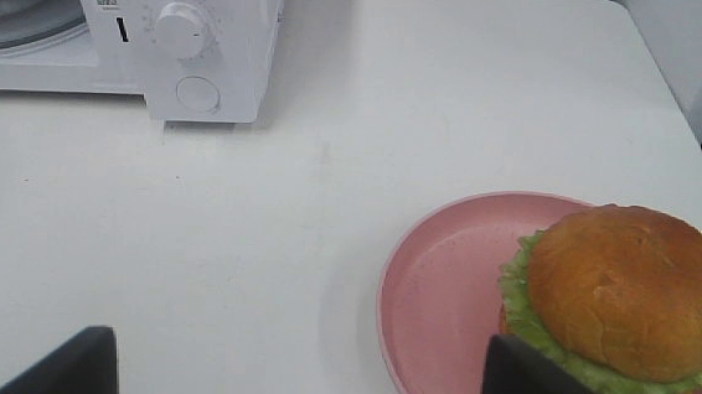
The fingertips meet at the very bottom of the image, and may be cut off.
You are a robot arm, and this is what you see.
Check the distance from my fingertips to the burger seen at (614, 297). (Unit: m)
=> The burger seen at (614, 297) is 0.194 m away.
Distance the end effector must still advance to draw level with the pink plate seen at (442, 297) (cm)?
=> 24.9 cm or so.
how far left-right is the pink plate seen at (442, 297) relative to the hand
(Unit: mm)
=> Looks like 92 mm right.
